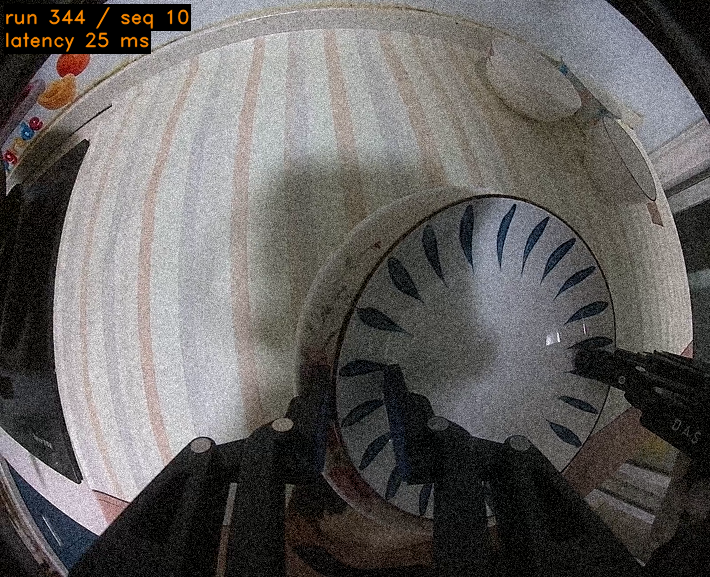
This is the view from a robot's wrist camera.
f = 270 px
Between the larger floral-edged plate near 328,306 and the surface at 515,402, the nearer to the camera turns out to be the larger floral-edged plate near 328,306.
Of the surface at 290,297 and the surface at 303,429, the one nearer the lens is the surface at 303,429.
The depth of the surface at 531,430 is 12.7 centimeters.
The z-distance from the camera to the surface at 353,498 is 10.1 centimeters.
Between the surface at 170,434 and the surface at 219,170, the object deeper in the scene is the surface at 219,170.
